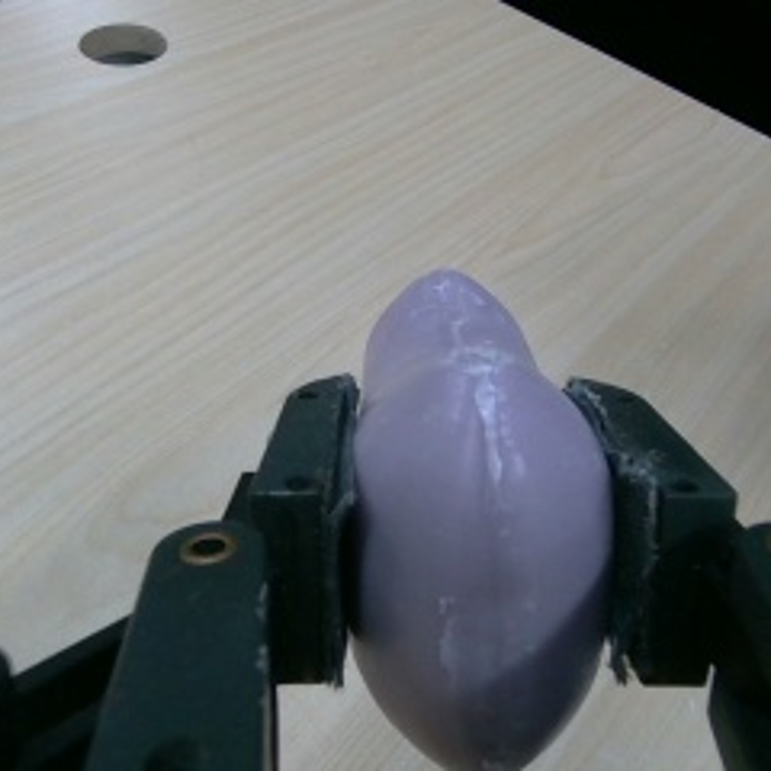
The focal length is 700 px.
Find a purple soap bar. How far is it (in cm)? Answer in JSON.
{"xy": [483, 528], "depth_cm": 7.1}
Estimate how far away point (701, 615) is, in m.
0.075
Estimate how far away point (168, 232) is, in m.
0.319
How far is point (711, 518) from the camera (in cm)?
7.3
